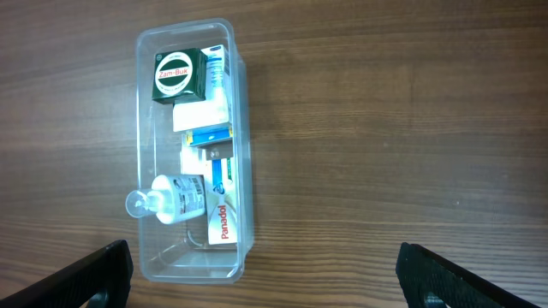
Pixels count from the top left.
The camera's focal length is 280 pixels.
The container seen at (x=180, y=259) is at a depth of 0.386 metres.
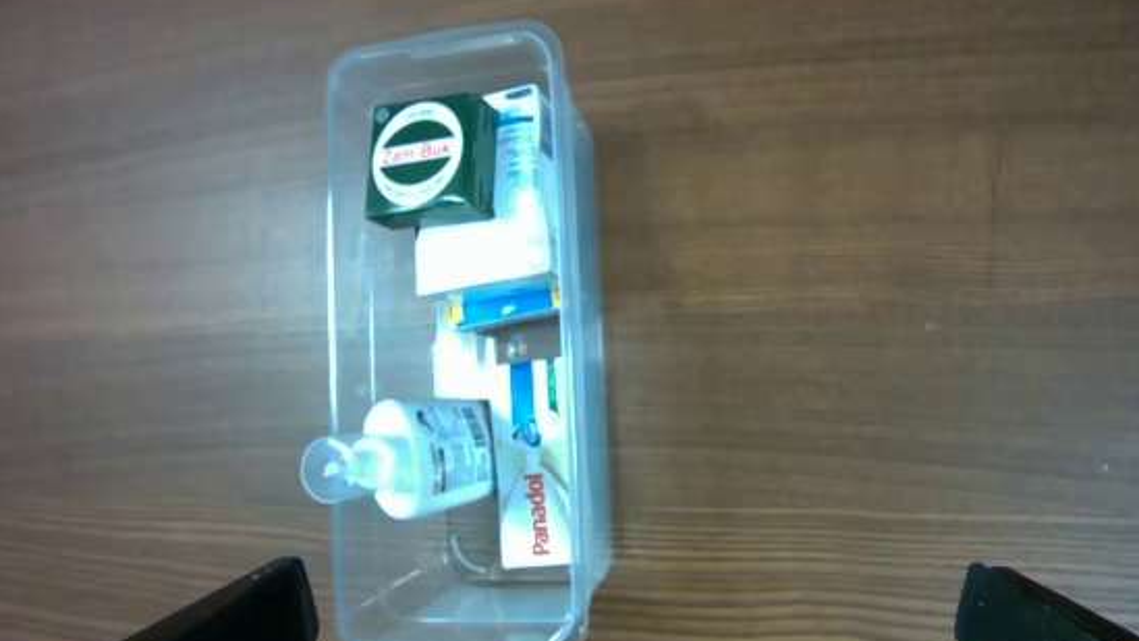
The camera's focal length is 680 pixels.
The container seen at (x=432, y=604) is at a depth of 0.386 metres.
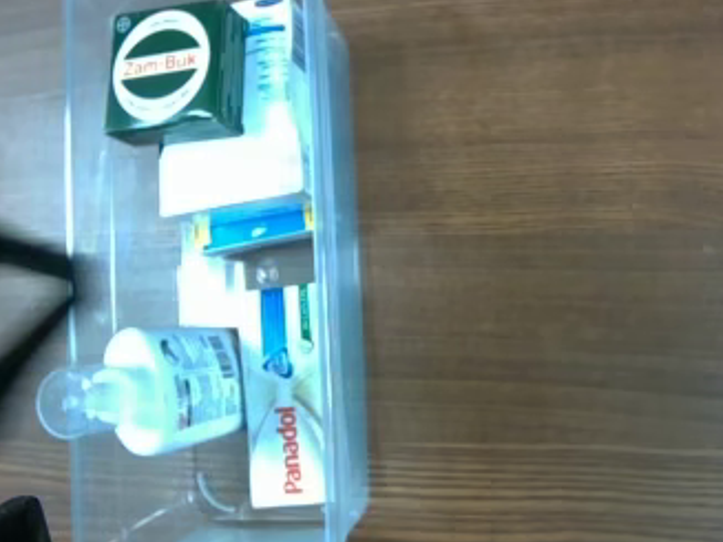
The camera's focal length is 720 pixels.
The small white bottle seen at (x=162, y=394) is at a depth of 0.335 metres.
